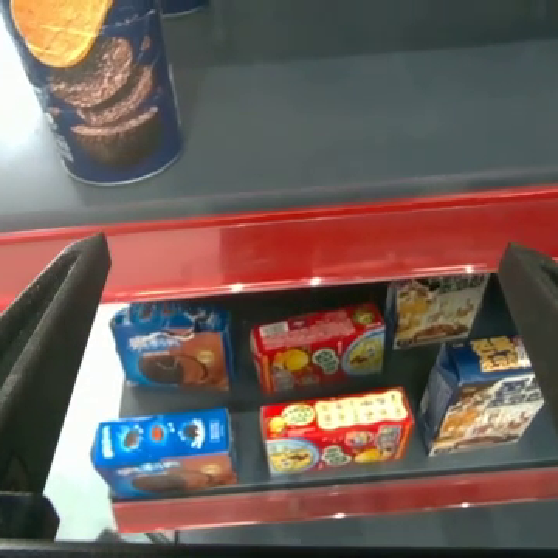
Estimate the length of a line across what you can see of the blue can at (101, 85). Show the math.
Physical span ≈ 5.6 cm
Endpoints: (38, 96), (169, 74)
Span in pixels = √((169 − 38)² + (96 − 74)²) = 133 px
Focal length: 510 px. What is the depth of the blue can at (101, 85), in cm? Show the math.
Depth = focal length × physical span ÷ span in pixels = 510 × 5.6 ÷ 133 = 21.5 cm
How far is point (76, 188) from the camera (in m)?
0.242
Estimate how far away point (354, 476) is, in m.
0.527
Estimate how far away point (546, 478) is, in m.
0.530
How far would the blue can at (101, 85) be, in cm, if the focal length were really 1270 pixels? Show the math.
Depth = focal length × physical span ÷ span in pixels = 1270 × 5.6 ÷ 133 = 53.5 cm
